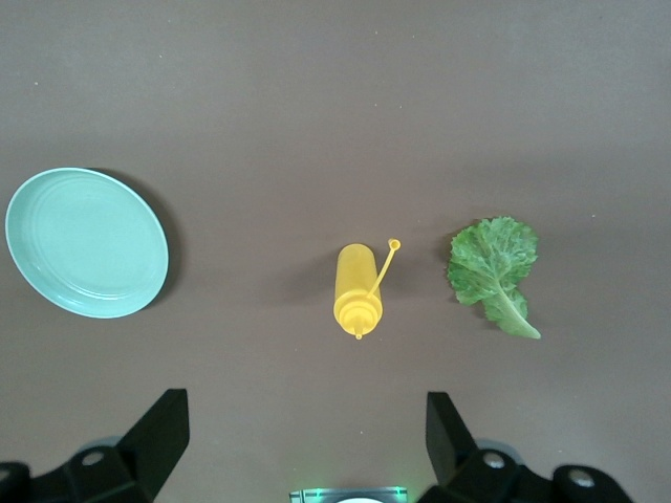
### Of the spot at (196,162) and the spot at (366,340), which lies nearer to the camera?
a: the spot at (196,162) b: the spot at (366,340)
a

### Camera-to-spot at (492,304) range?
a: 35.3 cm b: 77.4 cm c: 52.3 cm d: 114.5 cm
c

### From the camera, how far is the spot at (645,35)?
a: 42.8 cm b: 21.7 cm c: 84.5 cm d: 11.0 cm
a

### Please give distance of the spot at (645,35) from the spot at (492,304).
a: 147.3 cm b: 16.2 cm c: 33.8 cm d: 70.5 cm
c

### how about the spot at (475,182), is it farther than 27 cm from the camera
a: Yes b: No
a

